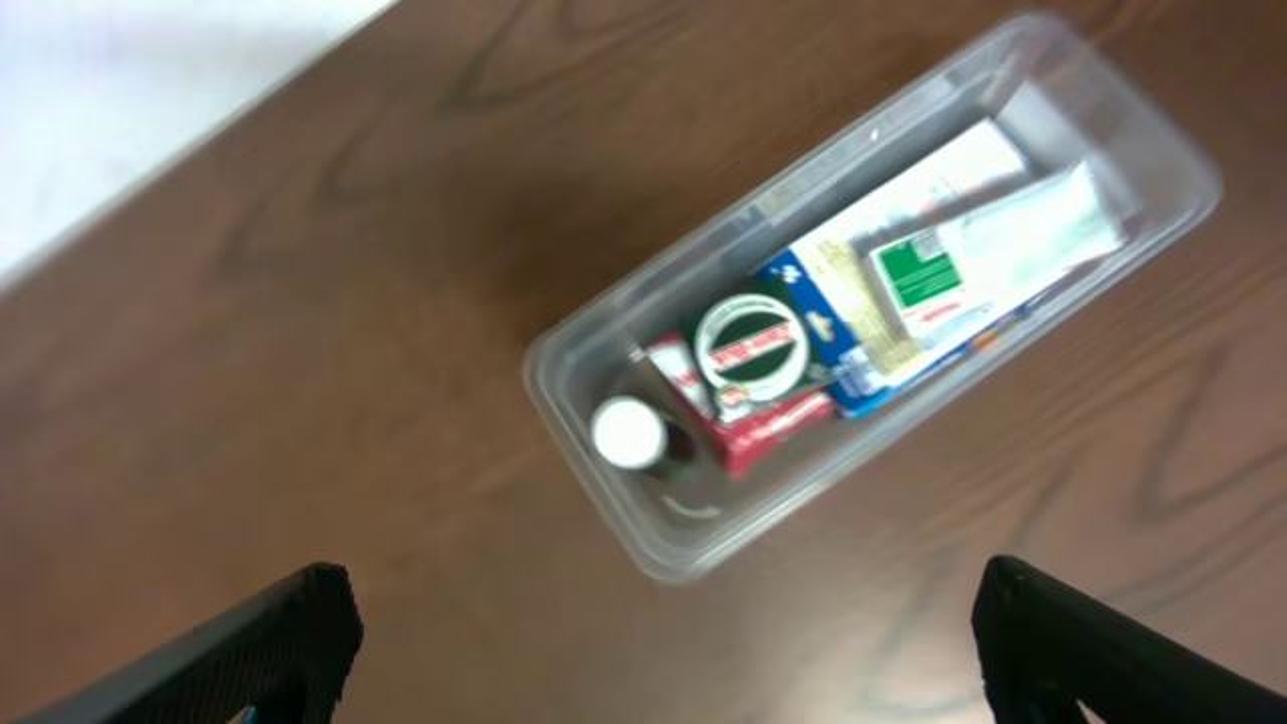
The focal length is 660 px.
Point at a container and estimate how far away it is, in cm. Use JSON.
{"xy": [1030, 79], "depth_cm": 35.7}
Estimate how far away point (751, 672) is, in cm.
37.2
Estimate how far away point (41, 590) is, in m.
0.44
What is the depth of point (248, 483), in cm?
43.2
